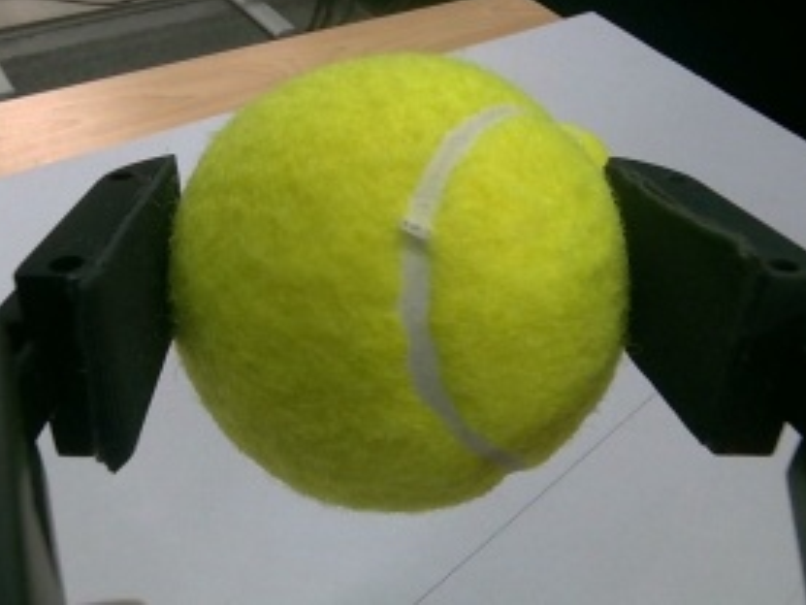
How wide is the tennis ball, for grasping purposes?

6.5cm

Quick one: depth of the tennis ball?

7.6cm

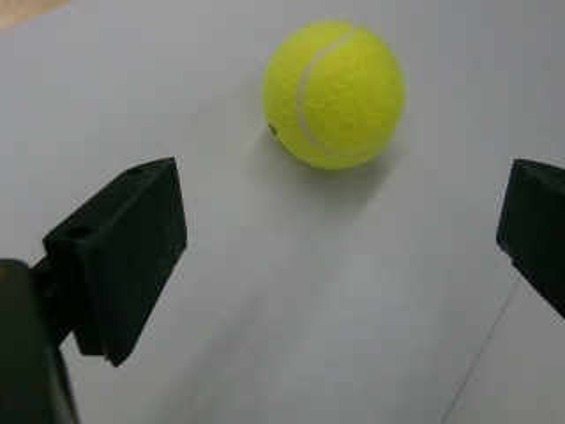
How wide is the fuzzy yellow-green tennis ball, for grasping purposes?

6.1cm

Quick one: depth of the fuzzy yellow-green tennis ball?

15.1cm

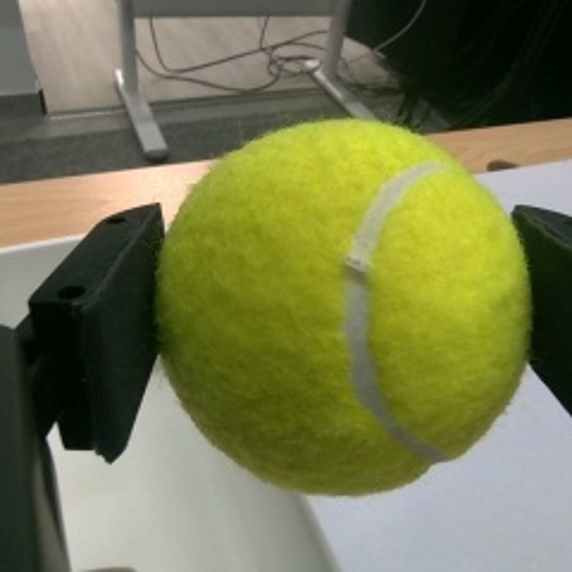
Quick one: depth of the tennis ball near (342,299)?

7.6cm

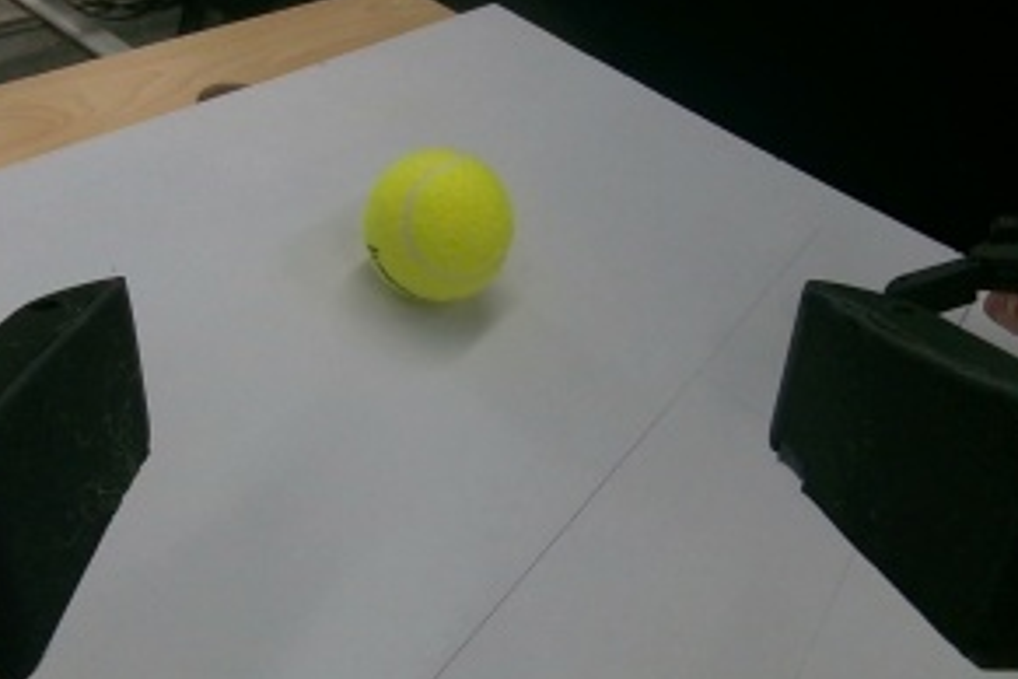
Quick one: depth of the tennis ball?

30.6cm

